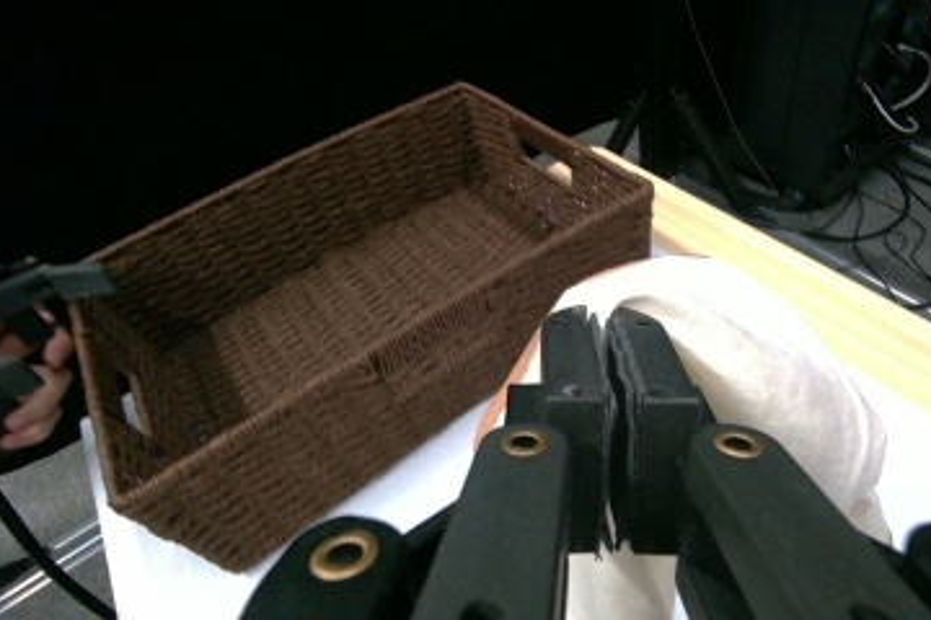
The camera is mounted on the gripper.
<question>What's the z-distance of the basket at (324, 311) from the camera? A rough figure will do. Reply in plain English.</question>
<answer>The basket at (324, 311) sits about 535 millimetres away.</answer>
<question>need width of the basket at (324, 311)
A rough figure will do. Reply in plain English.</question>
<answer>My estimate is 384 millimetres.</answer>
